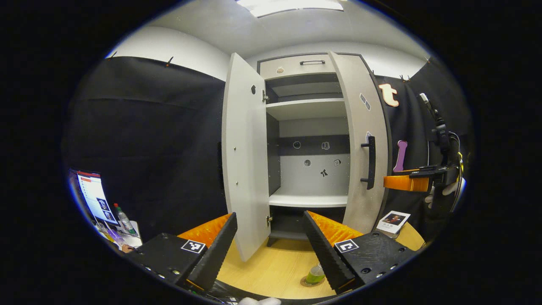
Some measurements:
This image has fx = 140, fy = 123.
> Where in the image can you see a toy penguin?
This image doesn't seem to have a toy penguin in it.
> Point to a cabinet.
(308, 173)
